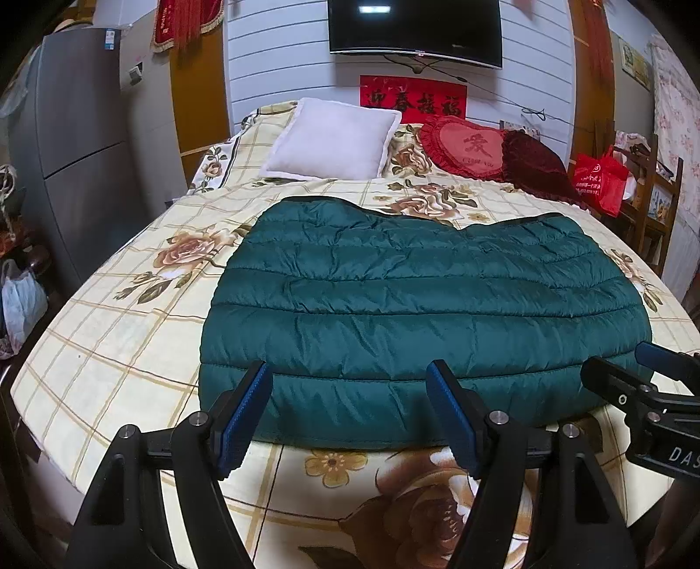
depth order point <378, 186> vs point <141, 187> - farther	point <141, 187>
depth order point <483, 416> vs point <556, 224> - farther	point <556, 224>
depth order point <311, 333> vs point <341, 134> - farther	point <341, 134>
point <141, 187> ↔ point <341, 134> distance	138 centimetres
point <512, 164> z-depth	92 centimetres
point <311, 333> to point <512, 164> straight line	119 centimetres
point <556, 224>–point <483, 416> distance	35 centimetres
